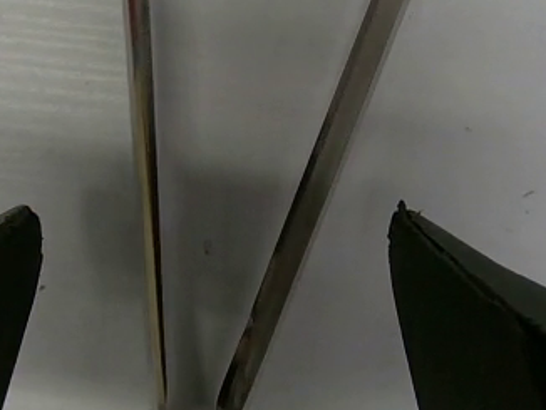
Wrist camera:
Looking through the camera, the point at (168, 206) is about 17.5 cm away.
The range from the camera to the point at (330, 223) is 18.1 cm.
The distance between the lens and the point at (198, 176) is 17.2 cm.
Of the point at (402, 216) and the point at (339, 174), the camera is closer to the point at (402, 216).
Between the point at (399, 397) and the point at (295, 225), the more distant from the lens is the point at (399, 397).
